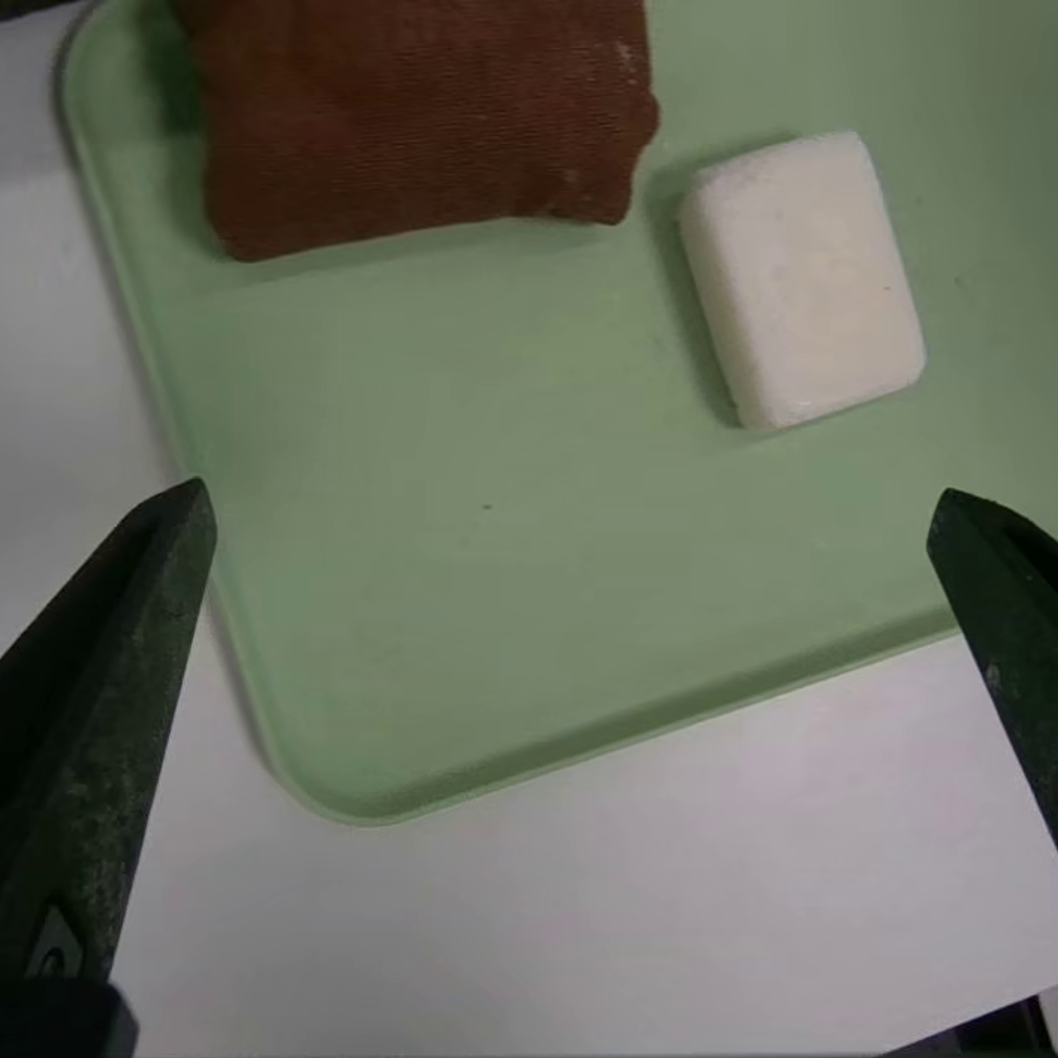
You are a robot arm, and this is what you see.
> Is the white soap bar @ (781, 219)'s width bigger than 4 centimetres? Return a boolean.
True
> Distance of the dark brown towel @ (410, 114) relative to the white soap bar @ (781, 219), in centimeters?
Close to 11.8 centimetres.
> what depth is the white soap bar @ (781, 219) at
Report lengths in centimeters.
Somewhere near 29.5 centimetres.
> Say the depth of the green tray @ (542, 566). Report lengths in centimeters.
It's 31.7 centimetres away.
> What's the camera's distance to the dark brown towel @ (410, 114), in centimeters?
Around 25.8 centimetres.
